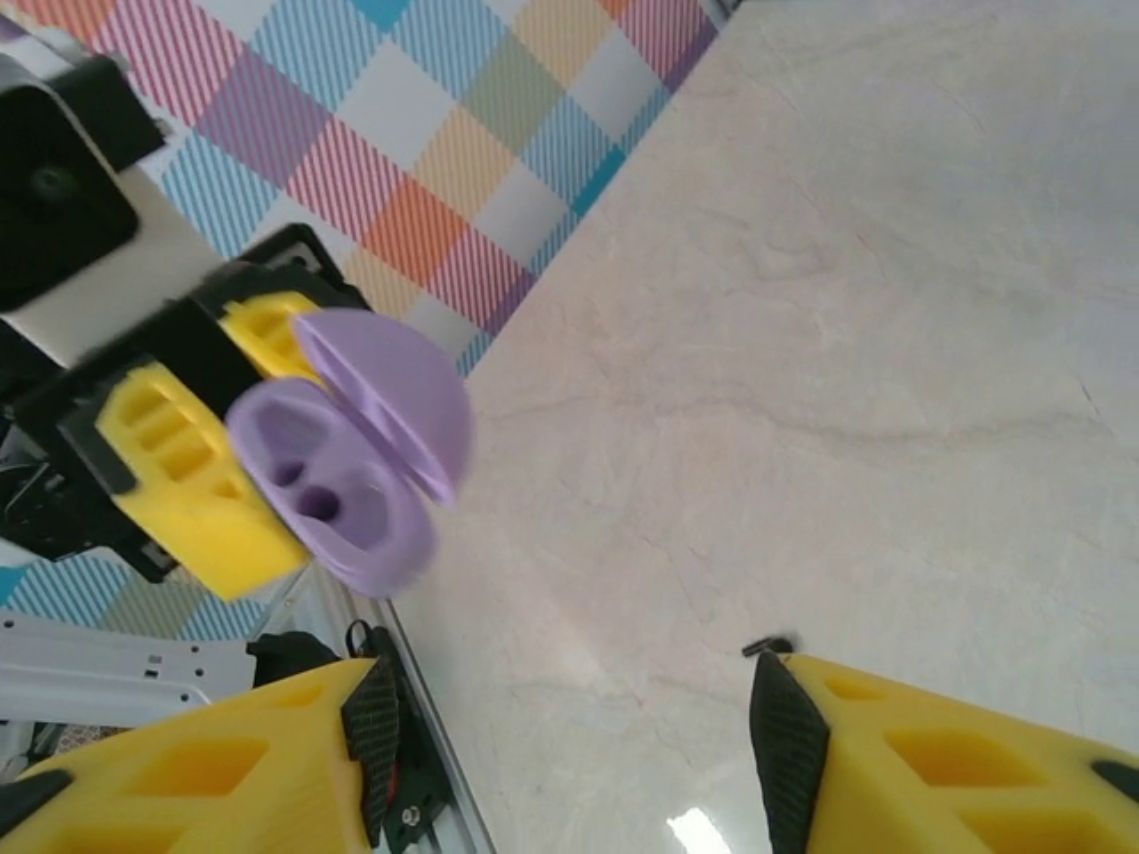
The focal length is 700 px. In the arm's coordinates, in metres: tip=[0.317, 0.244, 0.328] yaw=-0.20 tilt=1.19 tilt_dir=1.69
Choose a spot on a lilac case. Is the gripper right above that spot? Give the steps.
Lilac case: at (339, 454)
Going straight down, the gripper lands at: (1041, 850)
Gap right in the image ≈ -0.039 m
Gap up in the image ≈ 0.045 m
Image right, in the arm's axes = (cos(yaw), sin(yaw)) = (cos(-0.20), sin(-0.20)) = (0.980, -0.199)
Image up, in the arm's axes = (-sin(yaw), cos(yaw)) = (0.199, 0.980)
Move = gap right × image right + gap up × image up = -0.039 × (0.980, -0.199) + 0.045 × (0.199, 0.980) = (-0.029, 0.052) m
Goal = tip + move = (0.317, 0.244) + (-0.029, 0.052) = (0.288, 0.296) m
Length of the move = √((-0.029)² + 0.052²) = 0.060 m
Lined up (within 0.02 m)? 0.060 ≥ 0.02, so no
